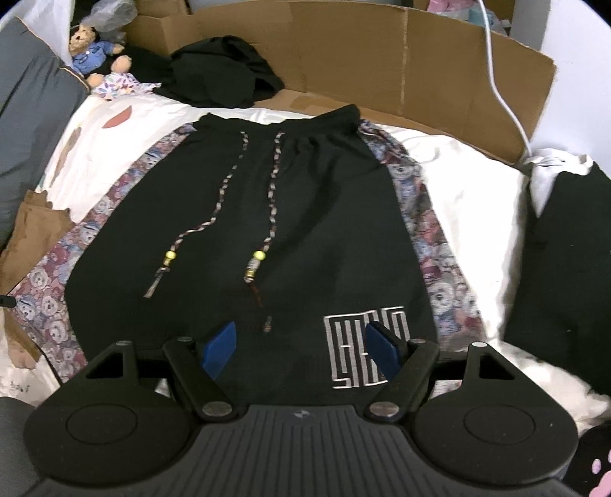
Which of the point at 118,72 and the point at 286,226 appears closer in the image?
the point at 286,226

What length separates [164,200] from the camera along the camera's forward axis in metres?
0.390

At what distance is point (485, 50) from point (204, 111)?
0.522 metres

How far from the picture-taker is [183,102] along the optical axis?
53.6 centimetres

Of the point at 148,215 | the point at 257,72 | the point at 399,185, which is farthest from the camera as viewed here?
the point at 257,72

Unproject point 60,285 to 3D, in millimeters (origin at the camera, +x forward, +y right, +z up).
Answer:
(342, -404, -42)

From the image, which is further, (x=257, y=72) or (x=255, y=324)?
(x=257, y=72)

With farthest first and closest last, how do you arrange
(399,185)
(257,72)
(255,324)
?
(257,72) → (399,185) → (255,324)

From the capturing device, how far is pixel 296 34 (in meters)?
0.409

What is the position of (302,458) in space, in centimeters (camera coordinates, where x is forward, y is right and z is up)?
(4.3, 0.0, -3.6)

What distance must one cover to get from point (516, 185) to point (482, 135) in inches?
4.30

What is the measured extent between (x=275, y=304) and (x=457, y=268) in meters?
0.198

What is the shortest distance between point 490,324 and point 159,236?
0.428 m

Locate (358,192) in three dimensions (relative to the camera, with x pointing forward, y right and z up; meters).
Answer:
(0.333, 0.066, 0.082)

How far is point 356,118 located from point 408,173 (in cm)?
11.9

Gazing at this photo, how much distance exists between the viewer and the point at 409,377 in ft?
0.229

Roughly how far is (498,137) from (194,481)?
1.711 ft

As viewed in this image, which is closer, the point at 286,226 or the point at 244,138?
the point at 286,226

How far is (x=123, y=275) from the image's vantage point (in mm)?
340

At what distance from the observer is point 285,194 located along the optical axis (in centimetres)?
35.7

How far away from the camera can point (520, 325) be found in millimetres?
227

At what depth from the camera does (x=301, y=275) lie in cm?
30.2

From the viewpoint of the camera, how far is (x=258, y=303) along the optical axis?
0.963 ft
